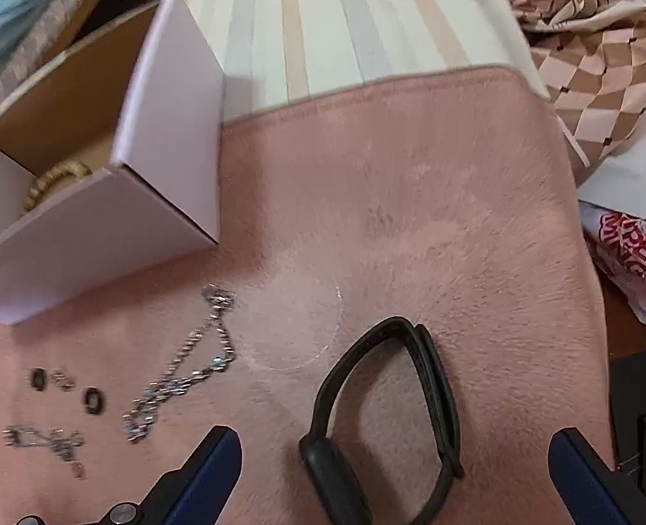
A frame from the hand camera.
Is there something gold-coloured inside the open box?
Yes, a gold-coloured band is inside the box.
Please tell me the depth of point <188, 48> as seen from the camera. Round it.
16 cm
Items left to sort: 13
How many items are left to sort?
13 items
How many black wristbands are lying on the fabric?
There is one black wristband.
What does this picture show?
A pink fabric mat holds a black wristband, silver jewellery, small black rings and an open white box, with dark blue gripper fingertips at the bottom edge.
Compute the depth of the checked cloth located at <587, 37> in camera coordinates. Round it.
44 cm
